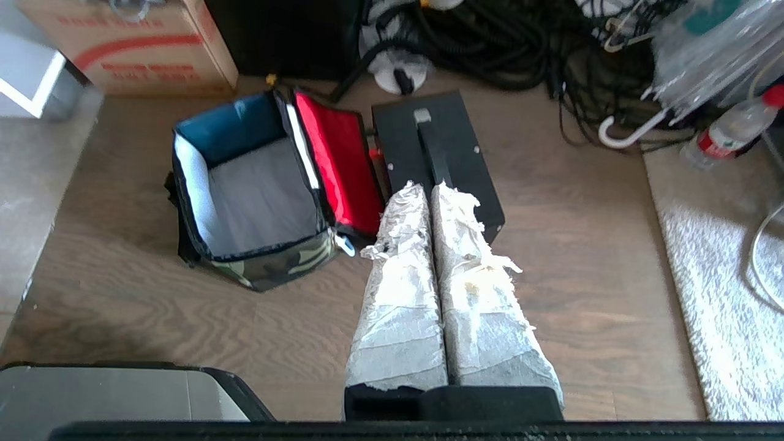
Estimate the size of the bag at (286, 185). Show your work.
Physical span ≈ 36.3 cm
Edges: (178, 213), (371, 164)
Span in the image = √((371 − 178)² + (213 − 164)²) = 199 px
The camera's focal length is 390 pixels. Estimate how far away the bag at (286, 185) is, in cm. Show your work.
Distance from the camera = focal length × physical span / span in the image = 390 × 36.3 / 199 = 71.1 cm
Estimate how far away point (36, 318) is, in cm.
69.2
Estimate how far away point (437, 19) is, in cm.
87.6
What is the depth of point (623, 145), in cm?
78.6
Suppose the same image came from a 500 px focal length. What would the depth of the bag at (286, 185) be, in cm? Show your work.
Distance from the camera = focal length × physical span / span in the image = 500 × 36.3 / 199 = 91.2 cm
